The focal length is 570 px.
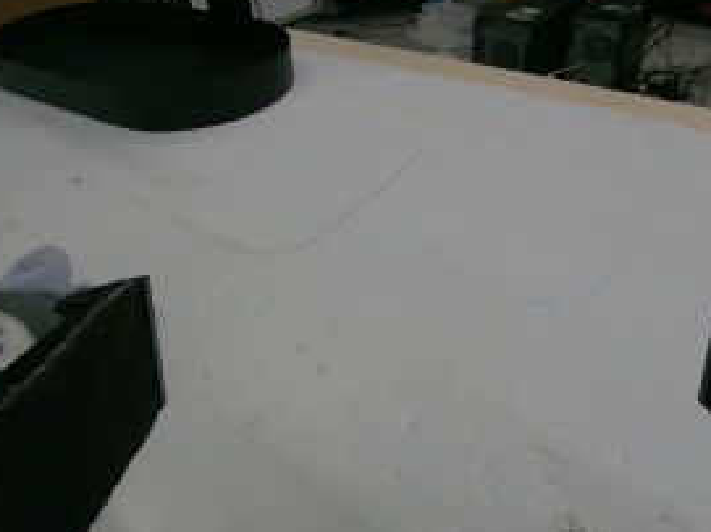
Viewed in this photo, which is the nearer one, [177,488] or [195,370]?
[177,488]

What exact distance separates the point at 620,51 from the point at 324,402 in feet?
5.43

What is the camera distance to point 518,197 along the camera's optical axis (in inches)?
11.75

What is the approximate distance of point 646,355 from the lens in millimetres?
209

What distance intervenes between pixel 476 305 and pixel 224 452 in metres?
0.12

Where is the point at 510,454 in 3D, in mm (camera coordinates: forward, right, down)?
(181, 50, 61)

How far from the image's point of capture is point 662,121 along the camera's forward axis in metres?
0.36

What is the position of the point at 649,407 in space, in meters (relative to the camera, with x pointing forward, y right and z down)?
(0.191, 0.101, 0.049)

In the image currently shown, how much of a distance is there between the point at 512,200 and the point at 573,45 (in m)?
1.52

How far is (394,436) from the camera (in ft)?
0.62

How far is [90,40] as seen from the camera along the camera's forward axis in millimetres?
564

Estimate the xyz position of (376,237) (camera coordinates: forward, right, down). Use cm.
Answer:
(28.0, 1.0, -1.4)

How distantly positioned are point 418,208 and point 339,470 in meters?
0.15

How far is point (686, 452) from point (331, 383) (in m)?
0.12

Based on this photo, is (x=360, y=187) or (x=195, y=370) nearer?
(x=195, y=370)

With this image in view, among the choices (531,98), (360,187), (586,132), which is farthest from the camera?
(531,98)

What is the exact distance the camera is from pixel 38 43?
54.7 centimetres

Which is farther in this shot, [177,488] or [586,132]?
[586,132]

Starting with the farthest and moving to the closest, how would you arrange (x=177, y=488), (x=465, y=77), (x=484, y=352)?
1. (x=465, y=77)
2. (x=484, y=352)
3. (x=177, y=488)

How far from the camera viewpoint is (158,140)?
38.4 centimetres

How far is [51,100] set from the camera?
0.44m

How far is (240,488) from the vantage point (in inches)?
7.09

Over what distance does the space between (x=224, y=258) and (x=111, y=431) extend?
0.668 ft
